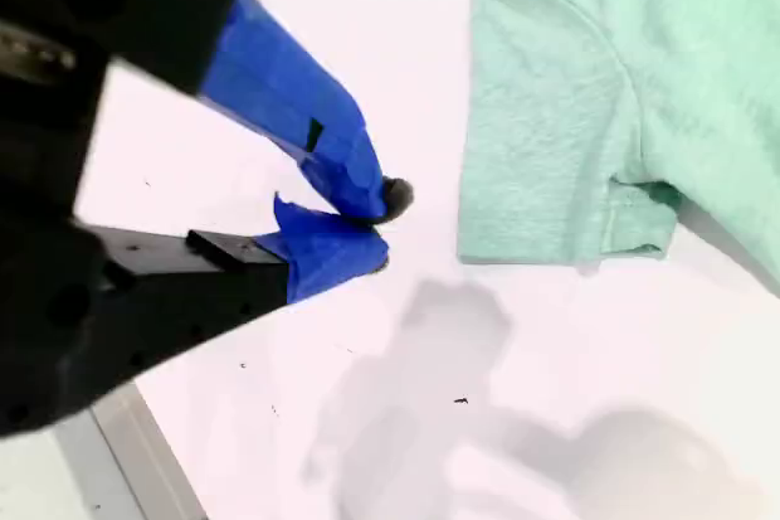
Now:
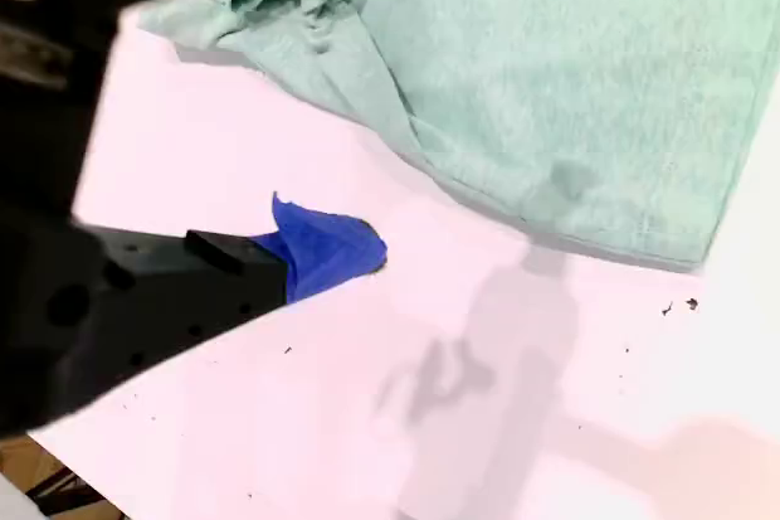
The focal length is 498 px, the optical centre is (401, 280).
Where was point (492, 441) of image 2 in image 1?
out of view
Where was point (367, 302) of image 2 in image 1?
[645, 406]
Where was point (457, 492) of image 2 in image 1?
out of view
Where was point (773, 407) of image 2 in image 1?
out of view
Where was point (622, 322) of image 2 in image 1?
out of view
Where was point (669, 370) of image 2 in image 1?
out of view
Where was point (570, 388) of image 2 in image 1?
out of view
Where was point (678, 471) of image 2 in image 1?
out of view
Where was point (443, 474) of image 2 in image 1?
out of view
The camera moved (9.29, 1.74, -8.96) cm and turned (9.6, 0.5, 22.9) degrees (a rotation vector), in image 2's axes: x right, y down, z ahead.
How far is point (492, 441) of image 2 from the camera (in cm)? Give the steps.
Same point in image 1: out of view, so can't triangulate
Estimated depth ≈ 19.4 cm
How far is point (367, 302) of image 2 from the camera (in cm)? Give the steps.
Same point in image 1: (645, 406)
Lens distortion: small
Corrected for the turn = (645, 406) rotated by (-9.6, -0.5, -22.9) degrees = (697, 385)
Disparity in x = 697 - 367 = 330 px
Pixels from centre = 697 - 401 = 296 px
Depth = (focal length · move right - pixels from centre · move ahead) / disparity = (498 · 9.29 - 296 · (-8.96)) / 330 = (4626.42 - (-2652.16)) / 330 = 7278.58 / 330 = 22.1 cm
